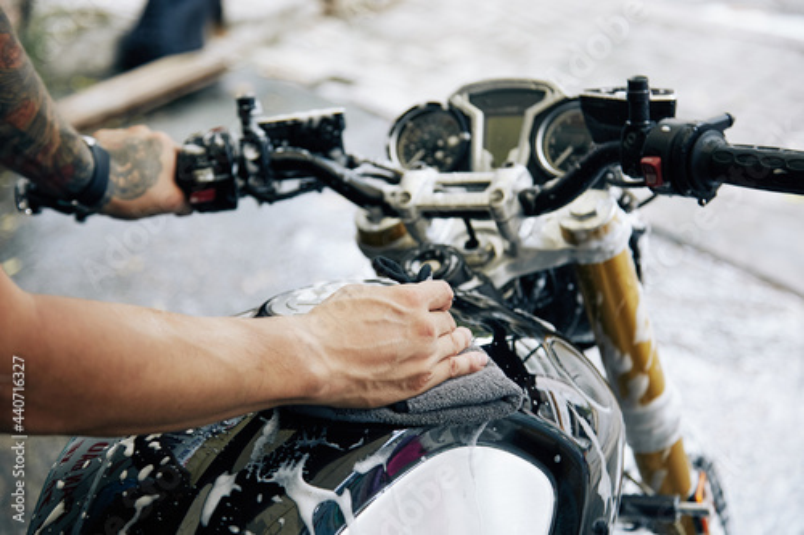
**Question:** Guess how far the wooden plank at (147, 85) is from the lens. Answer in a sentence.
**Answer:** The depth is 11.4 feet.

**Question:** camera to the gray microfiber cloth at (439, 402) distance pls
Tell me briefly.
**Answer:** Depth: 3.2 feet.

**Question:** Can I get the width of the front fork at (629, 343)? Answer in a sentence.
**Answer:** My estimate is 0.2 feet.

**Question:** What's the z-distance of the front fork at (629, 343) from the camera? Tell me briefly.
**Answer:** 4.1 feet or so.

